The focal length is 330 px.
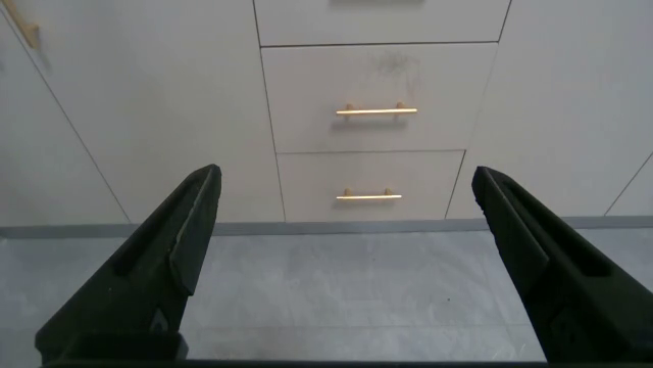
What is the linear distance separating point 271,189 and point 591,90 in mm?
679

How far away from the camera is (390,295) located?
0.788 m

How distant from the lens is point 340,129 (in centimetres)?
67.9

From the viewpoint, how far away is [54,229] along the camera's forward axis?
0.909 m

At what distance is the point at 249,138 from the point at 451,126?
41.4cm

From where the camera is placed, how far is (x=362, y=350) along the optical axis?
2.314 ft

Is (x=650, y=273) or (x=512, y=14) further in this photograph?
(x=650, y=273)

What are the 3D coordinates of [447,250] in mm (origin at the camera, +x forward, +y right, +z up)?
(869, 322, -176)

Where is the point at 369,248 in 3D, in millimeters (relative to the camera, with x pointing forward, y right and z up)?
(874, 119, -171)

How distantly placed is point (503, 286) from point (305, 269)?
47.8cm

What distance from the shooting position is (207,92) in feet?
2.040

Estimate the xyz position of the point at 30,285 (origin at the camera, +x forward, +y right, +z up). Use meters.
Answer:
(0.829, -0.733, -0.255)

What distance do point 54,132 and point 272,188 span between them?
463 millimetres

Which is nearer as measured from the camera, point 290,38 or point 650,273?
point 290,38

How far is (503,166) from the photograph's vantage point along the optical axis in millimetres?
749

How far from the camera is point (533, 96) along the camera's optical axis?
0.630 metres

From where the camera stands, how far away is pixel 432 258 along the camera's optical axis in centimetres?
85.6

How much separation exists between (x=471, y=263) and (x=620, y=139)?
1.369ft

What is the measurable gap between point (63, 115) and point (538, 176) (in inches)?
40.35

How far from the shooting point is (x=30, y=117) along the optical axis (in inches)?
25.95
